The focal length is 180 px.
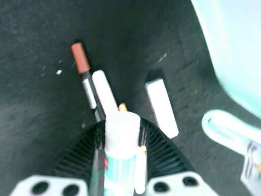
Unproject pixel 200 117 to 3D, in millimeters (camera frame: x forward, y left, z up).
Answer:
(216, -77, -23)

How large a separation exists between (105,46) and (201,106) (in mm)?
127

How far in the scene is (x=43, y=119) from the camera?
0.193m

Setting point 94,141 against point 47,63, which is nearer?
point 94,141

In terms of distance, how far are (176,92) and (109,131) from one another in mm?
113

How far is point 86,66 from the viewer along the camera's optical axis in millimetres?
185

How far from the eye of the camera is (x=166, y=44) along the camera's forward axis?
19.9 cm

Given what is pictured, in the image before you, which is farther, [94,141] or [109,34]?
[109,34]

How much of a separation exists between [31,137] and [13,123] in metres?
0.022

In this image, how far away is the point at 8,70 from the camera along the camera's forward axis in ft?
0.589

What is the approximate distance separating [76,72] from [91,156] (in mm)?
118

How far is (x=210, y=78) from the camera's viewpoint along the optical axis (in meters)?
0.212

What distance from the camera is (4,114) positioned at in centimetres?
18.5

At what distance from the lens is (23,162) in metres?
0.195

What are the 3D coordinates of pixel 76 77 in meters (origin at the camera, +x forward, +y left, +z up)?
(0.192, 0.061, 0.021)

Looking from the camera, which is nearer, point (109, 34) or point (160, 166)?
point (160, 166)

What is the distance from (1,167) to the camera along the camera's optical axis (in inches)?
7.58
